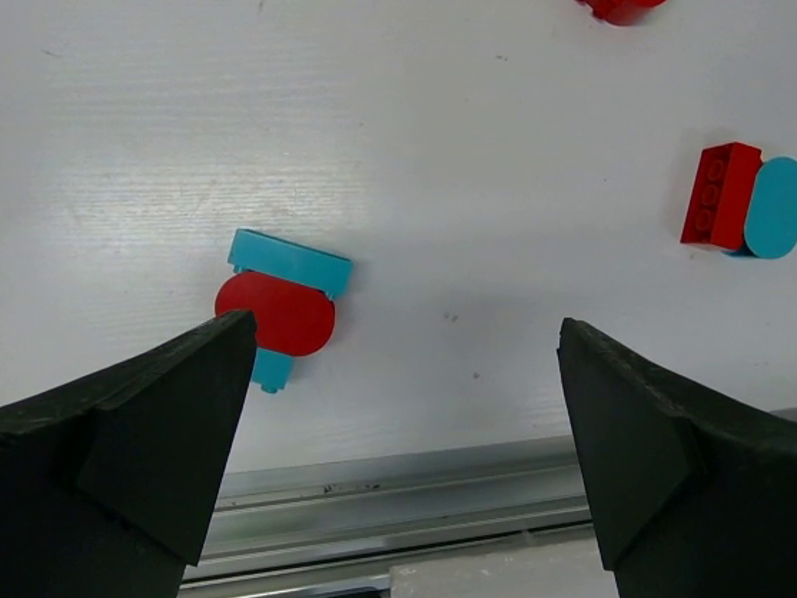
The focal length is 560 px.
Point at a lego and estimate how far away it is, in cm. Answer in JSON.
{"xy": [727, 173], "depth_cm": 33.3}
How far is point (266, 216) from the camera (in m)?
0.324
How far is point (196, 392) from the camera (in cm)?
11.4
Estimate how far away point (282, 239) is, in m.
0.308
